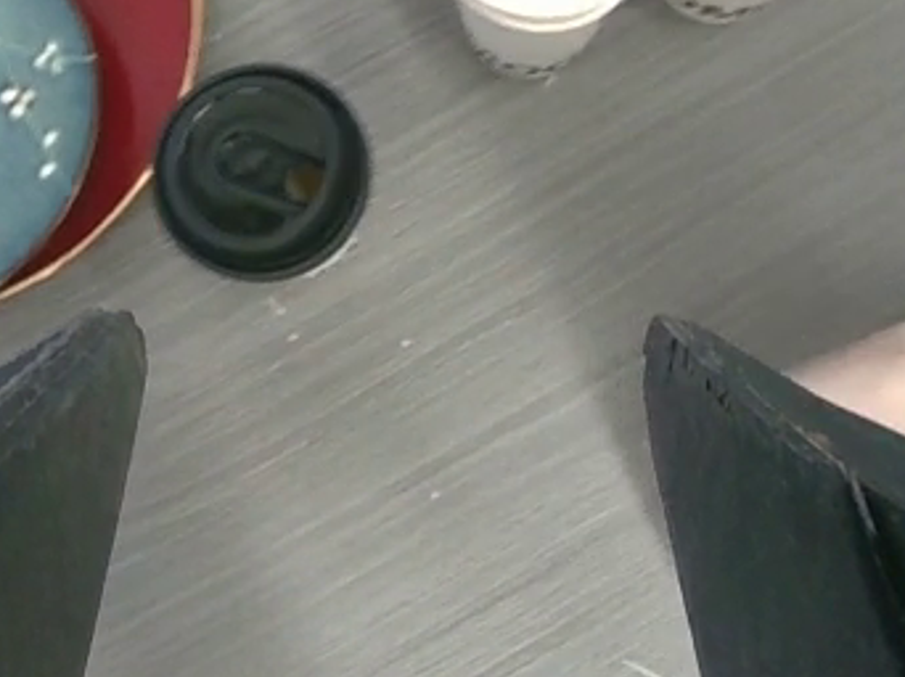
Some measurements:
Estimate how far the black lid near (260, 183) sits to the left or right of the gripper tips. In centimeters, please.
left by 5.4
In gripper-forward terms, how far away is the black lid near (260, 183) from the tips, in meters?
0.182
